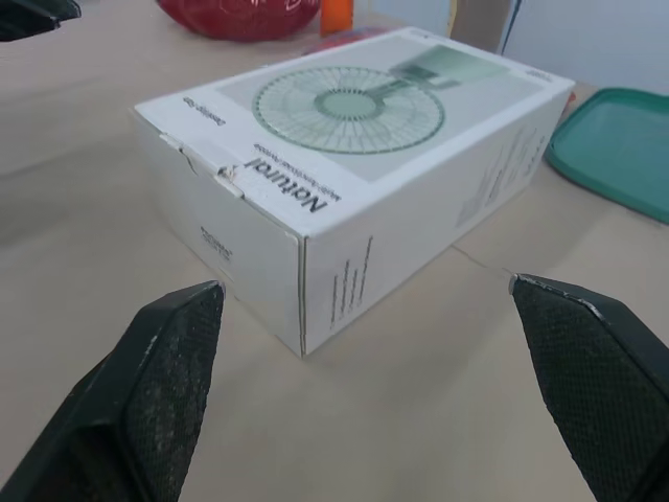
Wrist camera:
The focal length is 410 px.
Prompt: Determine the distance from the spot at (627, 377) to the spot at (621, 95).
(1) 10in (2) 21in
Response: (2)

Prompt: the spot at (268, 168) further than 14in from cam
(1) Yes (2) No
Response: (2)

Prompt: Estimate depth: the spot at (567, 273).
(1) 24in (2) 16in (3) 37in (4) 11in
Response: (4)

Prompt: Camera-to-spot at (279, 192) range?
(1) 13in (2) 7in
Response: (2)

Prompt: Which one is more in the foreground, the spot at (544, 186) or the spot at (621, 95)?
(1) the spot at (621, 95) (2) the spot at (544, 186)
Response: (2)

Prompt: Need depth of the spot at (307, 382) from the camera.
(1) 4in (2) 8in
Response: (2)

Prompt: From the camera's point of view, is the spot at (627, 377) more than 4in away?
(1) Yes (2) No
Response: (2)

